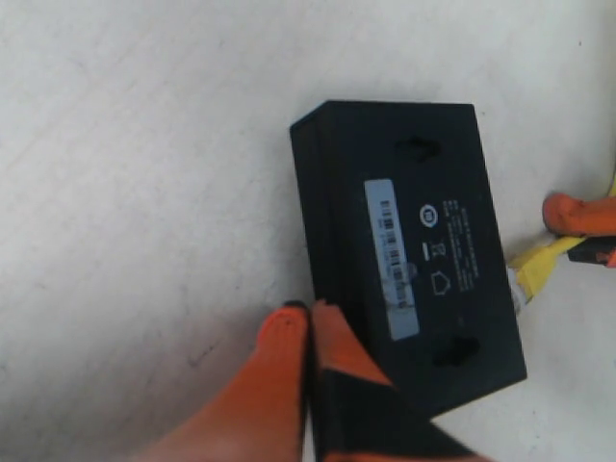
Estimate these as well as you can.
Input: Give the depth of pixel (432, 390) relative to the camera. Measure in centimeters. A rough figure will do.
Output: 11
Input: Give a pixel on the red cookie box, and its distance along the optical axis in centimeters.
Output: Not in this picture.
